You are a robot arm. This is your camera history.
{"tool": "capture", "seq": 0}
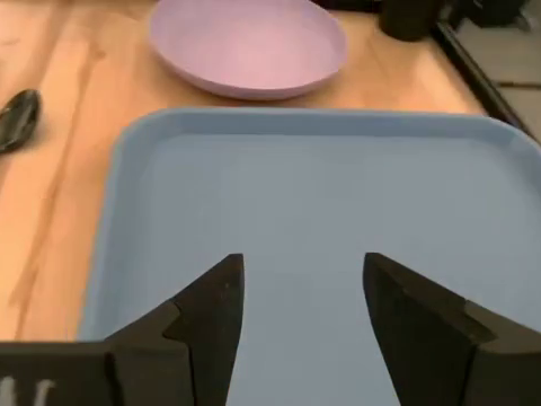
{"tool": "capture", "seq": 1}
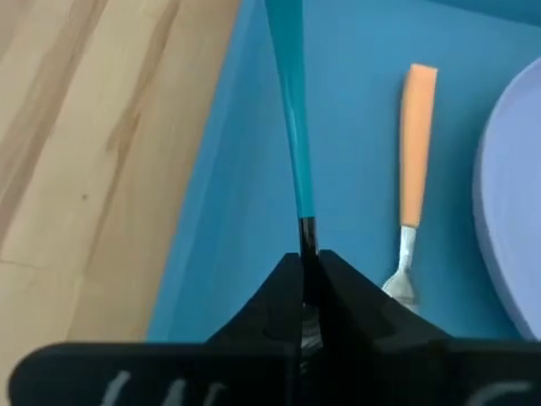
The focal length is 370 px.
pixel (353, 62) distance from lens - 24 cm
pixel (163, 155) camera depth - 21 cm
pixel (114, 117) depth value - 21 cm
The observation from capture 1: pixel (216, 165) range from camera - 18 cm
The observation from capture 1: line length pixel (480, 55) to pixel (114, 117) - 25 cm
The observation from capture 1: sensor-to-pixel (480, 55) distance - 25 cm
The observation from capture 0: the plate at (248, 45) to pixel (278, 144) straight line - 18 cm
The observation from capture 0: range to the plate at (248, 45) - 46 cm
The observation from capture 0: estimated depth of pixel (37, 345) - 4 cm
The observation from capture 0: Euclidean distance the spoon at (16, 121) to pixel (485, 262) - 42 cm
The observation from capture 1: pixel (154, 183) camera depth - 20 cm
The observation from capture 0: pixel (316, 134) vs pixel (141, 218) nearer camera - Pixel (141, 218)
